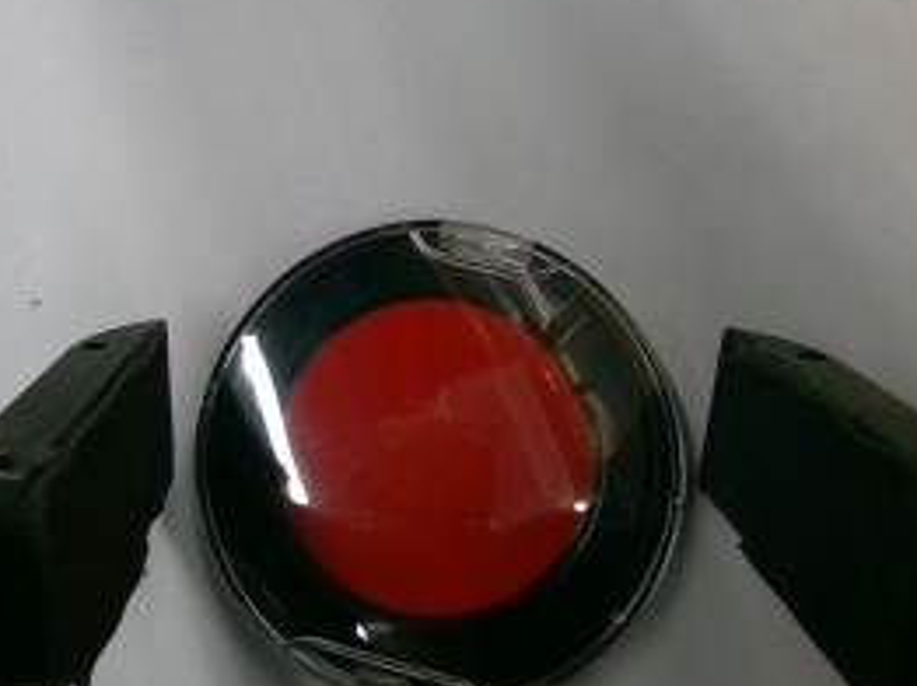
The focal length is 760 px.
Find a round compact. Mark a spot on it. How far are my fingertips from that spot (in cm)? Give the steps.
Where the fingertips would meet: at (422, 355), depth ~ 11.2 cm
Round compact: at (439, 467), depth ~ 9.8 cm
Ahead = object depth - fingertip depth = 9.8 - 11.2 = -1.4 cm
Right of the fingertips ~ 0.1 cm
Down from the fingertips ~ 1.4 cm
Straight-line distance = sqrt(ahead**2 + right**2 + down**2) = sqrt((-1.4)**2 + 0.1**2 + 1.4**2) = 2.0 cm
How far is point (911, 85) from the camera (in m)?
0.12
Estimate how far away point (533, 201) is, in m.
0.11
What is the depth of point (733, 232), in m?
0.11
